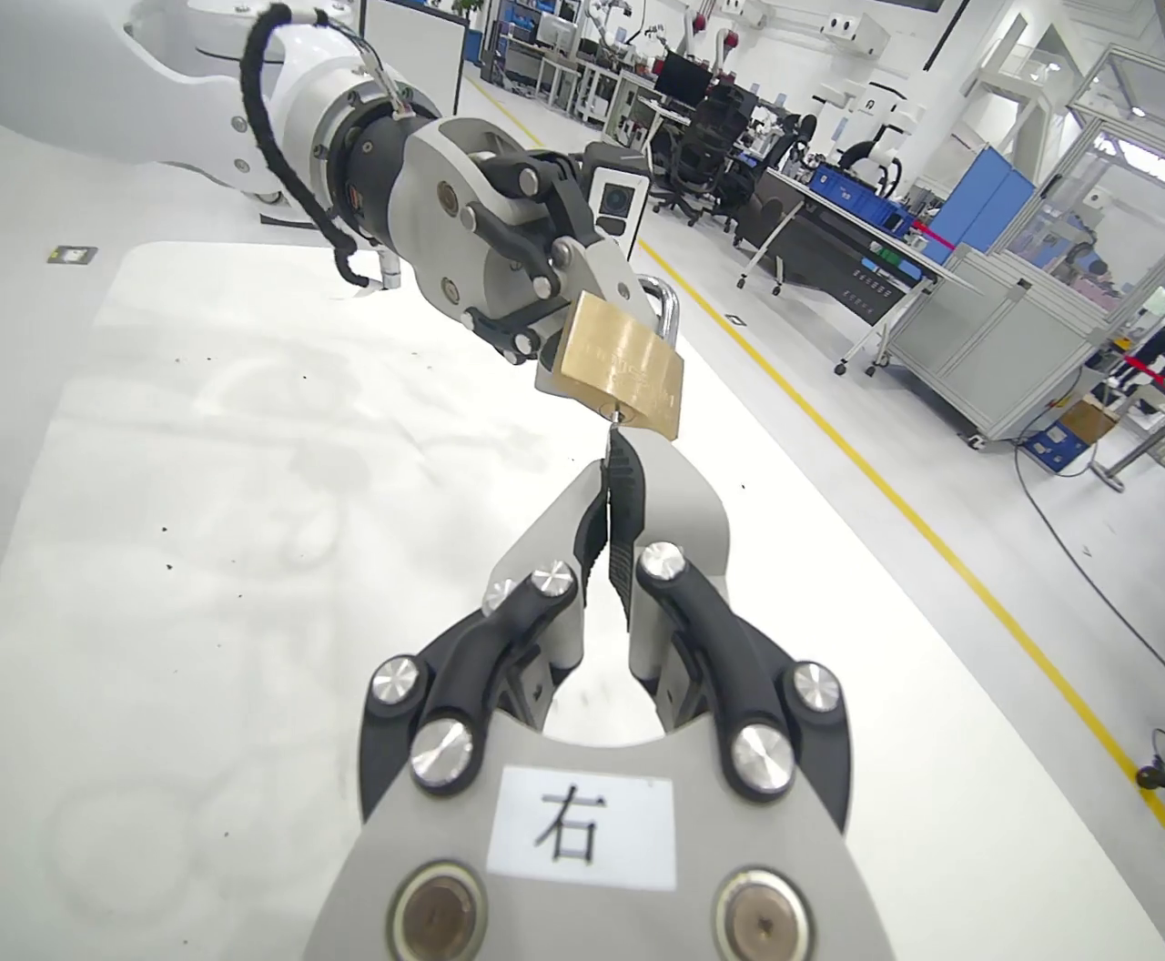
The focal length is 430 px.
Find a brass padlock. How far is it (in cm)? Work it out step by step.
Location: (612, 361)
Endpoints: (602, 415), (648, 327)
Span in pixels = sqrt((648 - 602)^2 + (415 - 327)^2) = 99 px
True span: about 3.4 cm
Depth = focal length * true span / span in pixels = 430 * 3.4 / 99 = 14.8 cm
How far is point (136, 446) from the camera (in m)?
0.267
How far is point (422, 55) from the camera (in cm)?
145.3
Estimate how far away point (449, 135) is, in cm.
15.2
